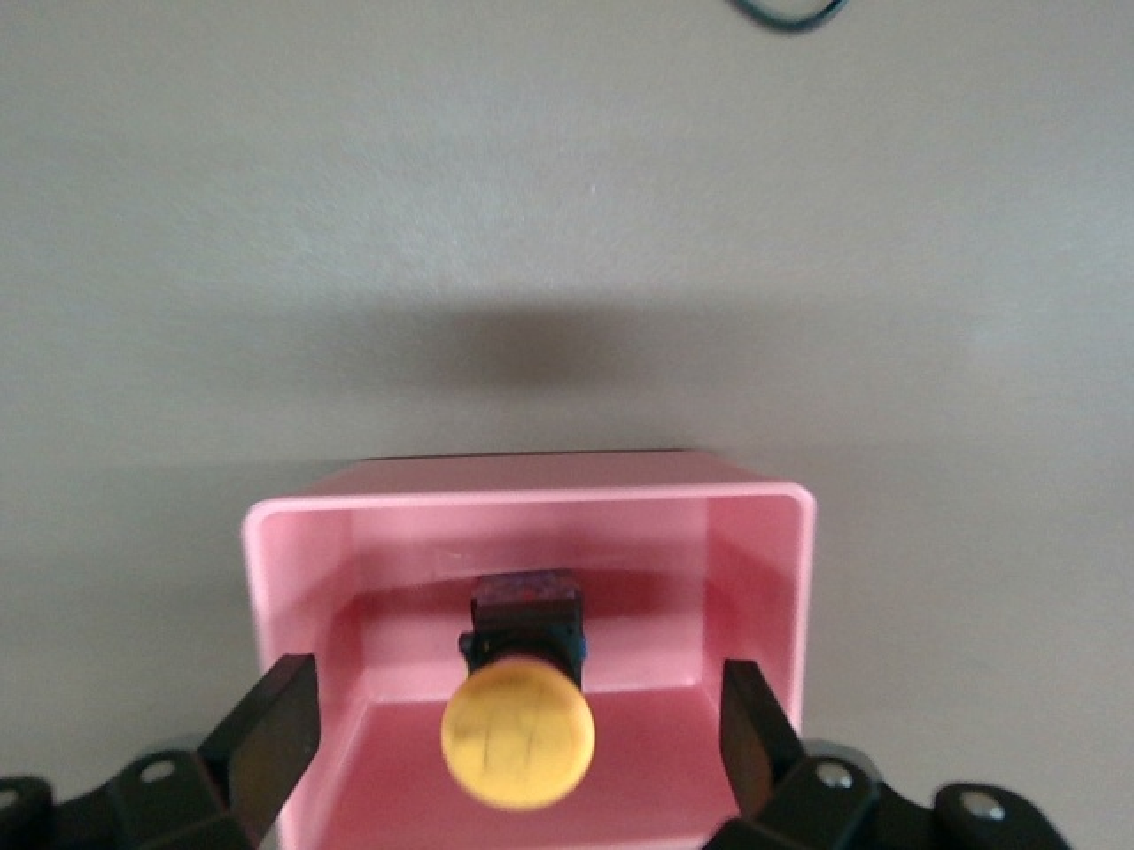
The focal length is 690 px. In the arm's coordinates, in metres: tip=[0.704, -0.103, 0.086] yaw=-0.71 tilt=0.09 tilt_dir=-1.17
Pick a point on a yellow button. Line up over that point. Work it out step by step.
Yellow button: pixel (518, 725)
Going straight down, the gripper lands at: (525, 661)
Gap right in the image: about -0.002 m
Gap up in the image: about -0.012 m
Image right, in the arm's axes = (cos(yaw), sin(yaw)) = (cos(-0.71), sin(-0.71)) = (0.758, -0.652)
Image up, in the arm's axes = (-sin(yaw), cos(yaw)) = (0.652, 0.758)
Move = gap right * image right + gap up * image up = -0.002 * (0.758, -0.652) + (-0.012) * (0.652, 0.758) = (-0.009, -0.008) m
Goal = tip + move = (0.704, -0.103) + (-0.009, -0.008) = (0.695, -0.111) m
Length of the move = sqrt((-0.009)^2 + (-0.008)^2) = 0.012 m
Already lined up (within 0.02 m)? 0.012 < 0.02, so yes
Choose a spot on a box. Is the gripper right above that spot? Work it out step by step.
Box: pixel (686, 549)
Going straight down, the gripper lands at: (525, 661)
Gap right in the image: about 0.061 m
Gap up in the image: about 0.000 m
Image right, in the arm's axes = (cos(yaw), sin(yaw)) = (cos(-0.71), sin(-0.71)) = (0.758, -0.652)
Image up, in the arm's axes = (-sin(yaw), cos(yaw)) = (0.652, 0.758)
Move = gap right * image right + gap up * image up = 0.061 * (0.758, -0.652) + 0.000 * (0.652, 0.758) = (0.046, -0.040) m
Goal = tip + move = (0.704, -0.103) + (0.046, -0.040) = (0.750, -0.143) m
Length of the move = sqrt(0.046^2 + (-0.040)^2) = 0.061 m
Lined up (within 0.02 m)? 0.061 >= 0.02, so no
